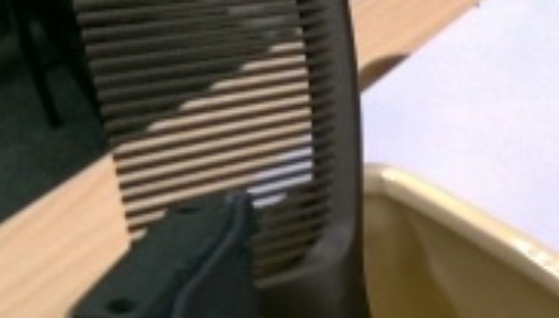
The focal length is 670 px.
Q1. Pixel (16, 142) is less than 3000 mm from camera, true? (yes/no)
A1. yes

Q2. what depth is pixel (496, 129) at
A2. roughly 29.9 cm

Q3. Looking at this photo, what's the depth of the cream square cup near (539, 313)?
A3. roughly 12.7 cm

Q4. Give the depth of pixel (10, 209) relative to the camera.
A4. roughly 135.2 cm

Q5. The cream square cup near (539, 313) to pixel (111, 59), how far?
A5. roughly 9.2 cm

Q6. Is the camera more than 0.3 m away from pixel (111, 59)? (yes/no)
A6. no

